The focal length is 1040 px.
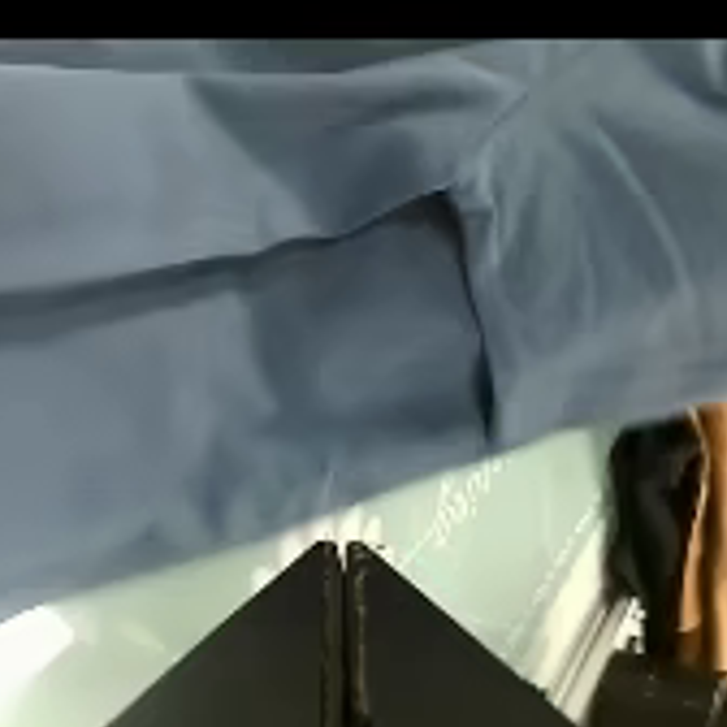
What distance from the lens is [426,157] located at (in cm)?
39.2

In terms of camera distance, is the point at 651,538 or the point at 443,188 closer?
the point at 443,188

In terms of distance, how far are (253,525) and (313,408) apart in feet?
0.15

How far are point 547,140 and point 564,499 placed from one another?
198 millimetres

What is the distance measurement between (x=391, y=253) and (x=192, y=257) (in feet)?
0.37

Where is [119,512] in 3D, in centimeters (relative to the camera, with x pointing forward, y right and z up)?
(27.4, -6.5, -4.0)

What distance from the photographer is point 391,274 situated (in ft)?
1.26

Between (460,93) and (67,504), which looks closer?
(67,504)

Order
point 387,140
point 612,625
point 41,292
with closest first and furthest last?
1. point 41,292
2. point 387,140
3. point 612,625

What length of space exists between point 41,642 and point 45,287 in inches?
3.50

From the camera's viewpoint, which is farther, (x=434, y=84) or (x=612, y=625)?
(x=612, y=625)

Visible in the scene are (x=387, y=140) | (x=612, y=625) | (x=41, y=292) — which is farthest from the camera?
(x=612, y=625)

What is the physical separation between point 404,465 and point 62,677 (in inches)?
6.78

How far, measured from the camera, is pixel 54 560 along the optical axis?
25.7cm

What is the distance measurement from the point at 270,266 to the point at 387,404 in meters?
0.09

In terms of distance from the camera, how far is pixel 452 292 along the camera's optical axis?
42.6 centimetres

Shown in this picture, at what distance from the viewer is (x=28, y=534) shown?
0.25m

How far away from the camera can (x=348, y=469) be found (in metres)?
0.37

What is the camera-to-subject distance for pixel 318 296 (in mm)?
347

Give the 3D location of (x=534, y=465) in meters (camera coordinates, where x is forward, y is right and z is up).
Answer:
(0.518, 0.085, -0.051)

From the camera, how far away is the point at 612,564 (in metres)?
0.65

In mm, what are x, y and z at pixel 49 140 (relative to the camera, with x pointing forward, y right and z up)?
(242, -72, 51)

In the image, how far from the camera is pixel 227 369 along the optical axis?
1.006ft
